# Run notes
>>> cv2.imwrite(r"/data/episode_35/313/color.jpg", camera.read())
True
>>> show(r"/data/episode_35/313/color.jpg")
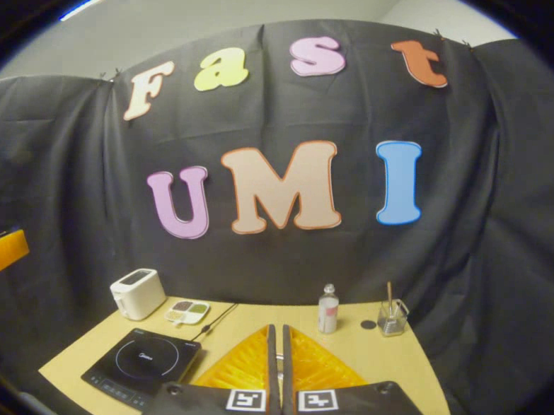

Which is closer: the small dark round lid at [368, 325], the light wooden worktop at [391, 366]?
The light wooden worktop, it seems.
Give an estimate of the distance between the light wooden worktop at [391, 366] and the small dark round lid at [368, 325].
My estimate is 9.0 inches.
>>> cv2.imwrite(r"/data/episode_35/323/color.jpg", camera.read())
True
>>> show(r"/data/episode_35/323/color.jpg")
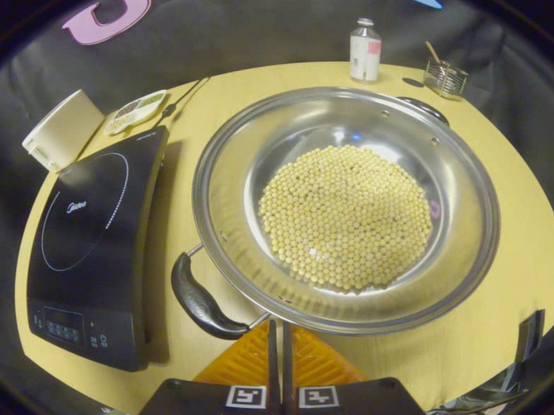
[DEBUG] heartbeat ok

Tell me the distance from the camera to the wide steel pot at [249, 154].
It's about 9.0 inches away.
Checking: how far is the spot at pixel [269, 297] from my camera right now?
Approximately 5.3 inches.
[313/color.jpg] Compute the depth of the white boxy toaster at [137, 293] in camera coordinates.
It's roughly 26.2 inches from the lens.
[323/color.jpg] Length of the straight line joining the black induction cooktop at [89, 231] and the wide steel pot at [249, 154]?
Best guess: 8.3 inches.
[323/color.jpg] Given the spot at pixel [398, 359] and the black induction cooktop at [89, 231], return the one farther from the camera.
The black induction cooktop at [89, 231] is more distant.
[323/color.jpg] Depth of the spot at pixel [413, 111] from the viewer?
It's roughly 7.9 inches from the lens.
